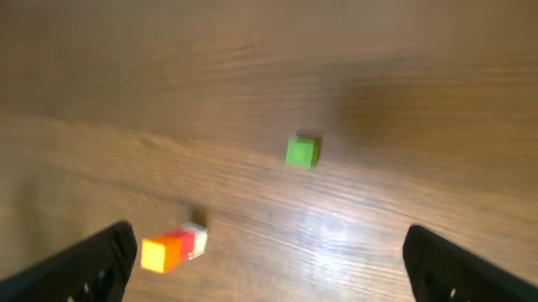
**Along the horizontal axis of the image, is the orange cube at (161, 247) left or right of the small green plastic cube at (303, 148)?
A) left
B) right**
A

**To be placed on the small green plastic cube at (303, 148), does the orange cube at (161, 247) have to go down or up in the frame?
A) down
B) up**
B

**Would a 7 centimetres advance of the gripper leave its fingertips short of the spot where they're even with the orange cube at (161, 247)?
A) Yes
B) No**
A

